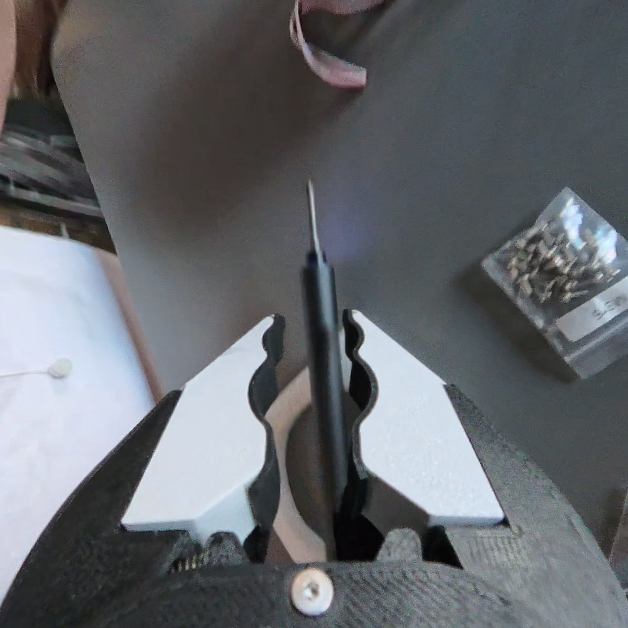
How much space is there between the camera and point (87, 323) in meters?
0.30

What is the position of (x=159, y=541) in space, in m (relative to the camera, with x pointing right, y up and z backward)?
(-0.027, -0.040, -0.057)

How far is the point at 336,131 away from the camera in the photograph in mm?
197

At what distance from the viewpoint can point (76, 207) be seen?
141.2 centimetres

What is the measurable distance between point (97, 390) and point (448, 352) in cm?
26.8

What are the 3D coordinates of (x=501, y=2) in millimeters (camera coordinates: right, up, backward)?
(77, 126, -157)

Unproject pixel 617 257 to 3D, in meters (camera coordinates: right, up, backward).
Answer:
(0.110, 0.020, -0.129)

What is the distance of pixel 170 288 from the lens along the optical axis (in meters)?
0.27

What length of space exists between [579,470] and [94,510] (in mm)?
165

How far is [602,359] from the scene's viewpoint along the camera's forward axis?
0.13 meters

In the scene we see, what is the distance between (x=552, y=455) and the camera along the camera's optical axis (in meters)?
0.14

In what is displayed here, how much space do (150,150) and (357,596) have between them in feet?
1.04

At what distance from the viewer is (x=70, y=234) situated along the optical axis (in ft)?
5.43

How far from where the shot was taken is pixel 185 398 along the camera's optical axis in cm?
9.0

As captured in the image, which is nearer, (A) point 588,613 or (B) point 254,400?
(A) point 588,613

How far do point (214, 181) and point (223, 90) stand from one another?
55 millimetres

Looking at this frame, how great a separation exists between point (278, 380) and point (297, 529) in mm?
87

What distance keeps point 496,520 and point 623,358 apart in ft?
0.36

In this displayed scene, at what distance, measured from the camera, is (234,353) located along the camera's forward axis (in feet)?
0.36

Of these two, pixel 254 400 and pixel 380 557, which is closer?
pixel 380 557
